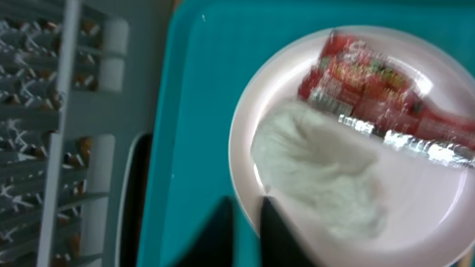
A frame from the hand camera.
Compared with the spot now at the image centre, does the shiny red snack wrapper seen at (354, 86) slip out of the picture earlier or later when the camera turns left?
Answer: Earlier.
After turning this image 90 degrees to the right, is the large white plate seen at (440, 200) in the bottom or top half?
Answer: Bottom.
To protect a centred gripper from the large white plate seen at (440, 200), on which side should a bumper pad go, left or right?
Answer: Right.
